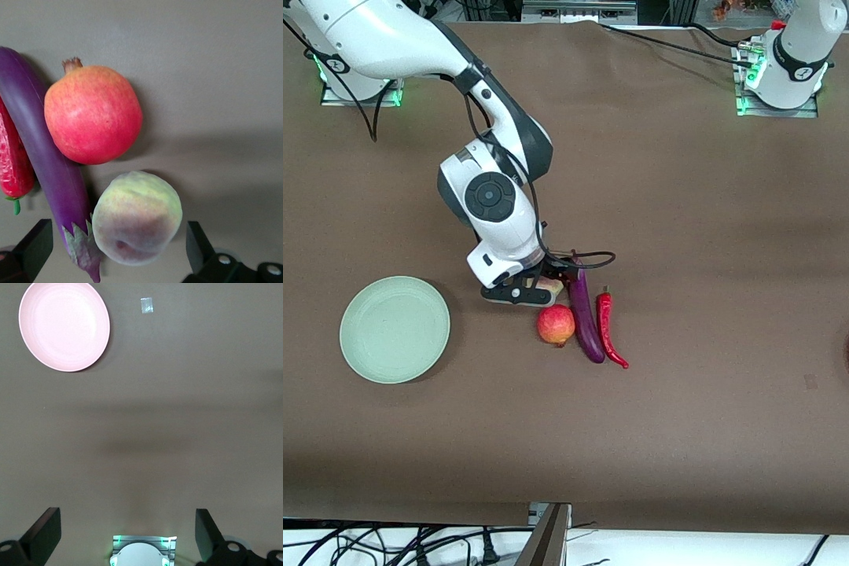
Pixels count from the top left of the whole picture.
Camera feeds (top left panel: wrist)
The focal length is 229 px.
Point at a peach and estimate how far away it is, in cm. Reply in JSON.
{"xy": [136, 217], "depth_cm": 16.6}
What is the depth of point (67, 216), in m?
0.206
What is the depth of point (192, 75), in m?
0.207
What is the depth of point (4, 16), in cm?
22.7
